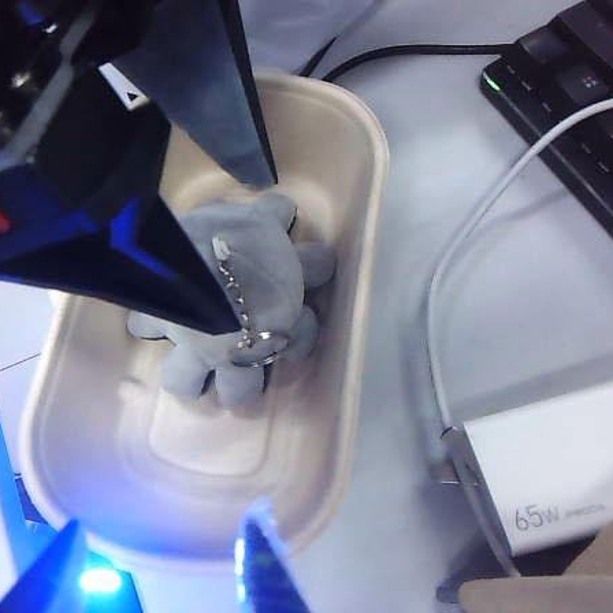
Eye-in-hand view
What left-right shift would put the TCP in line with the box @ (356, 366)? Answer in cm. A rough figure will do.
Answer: 5 right
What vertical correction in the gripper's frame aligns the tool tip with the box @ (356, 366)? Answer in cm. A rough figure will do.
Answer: 5 down
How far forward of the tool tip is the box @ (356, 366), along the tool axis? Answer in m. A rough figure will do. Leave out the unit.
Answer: 0.10
